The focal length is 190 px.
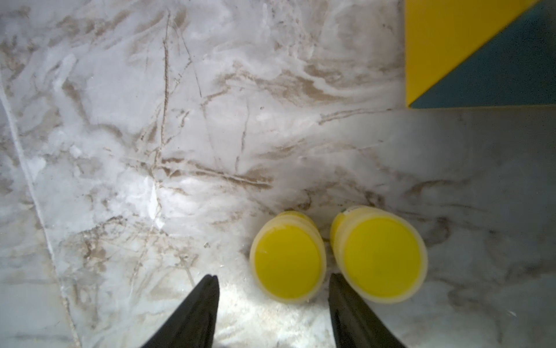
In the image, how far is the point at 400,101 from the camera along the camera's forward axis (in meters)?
0.11

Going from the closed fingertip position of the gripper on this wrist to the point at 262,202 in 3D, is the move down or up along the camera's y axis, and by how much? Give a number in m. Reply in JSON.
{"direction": "up", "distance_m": 0.033}

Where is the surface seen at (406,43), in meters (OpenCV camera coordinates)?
(0.077, -0.070, 0.114)

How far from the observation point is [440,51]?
0.07 metres

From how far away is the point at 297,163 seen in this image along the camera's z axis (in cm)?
12.0

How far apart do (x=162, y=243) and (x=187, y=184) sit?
1.60 inches

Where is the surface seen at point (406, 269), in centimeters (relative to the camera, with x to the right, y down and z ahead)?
(5.2, 3.5, 7.6)

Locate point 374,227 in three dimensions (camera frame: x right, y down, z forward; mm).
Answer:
(41, 21, 80)

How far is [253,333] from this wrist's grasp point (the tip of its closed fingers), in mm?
47

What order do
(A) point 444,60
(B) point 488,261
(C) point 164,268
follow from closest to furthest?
(A) point 444,60 → (B) point 488,261 → (C) point 164,268

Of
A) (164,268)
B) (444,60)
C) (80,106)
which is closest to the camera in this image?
(444,60)

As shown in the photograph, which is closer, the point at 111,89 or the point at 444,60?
the point at 444,60

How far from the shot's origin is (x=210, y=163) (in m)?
0.13

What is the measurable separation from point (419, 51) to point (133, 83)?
7.06 inches

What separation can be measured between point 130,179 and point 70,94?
0.09 meters

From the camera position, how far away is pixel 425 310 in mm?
103

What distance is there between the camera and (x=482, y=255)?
101mm

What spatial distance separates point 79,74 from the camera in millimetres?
152

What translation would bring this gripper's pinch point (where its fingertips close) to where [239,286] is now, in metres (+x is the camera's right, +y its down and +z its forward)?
(-0.022, 0.015, 0.025)

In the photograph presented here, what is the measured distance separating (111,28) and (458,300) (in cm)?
28.0

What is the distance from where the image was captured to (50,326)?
0.14m

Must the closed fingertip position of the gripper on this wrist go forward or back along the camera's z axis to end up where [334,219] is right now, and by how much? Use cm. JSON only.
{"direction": "forward", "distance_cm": 1.9}

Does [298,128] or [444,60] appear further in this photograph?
[298,128]

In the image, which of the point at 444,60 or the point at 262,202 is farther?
the point at 262,202

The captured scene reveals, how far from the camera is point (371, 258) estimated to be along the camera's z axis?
7.9cm

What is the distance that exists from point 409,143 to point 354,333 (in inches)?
3.66

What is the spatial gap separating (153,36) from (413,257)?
20.1 cm
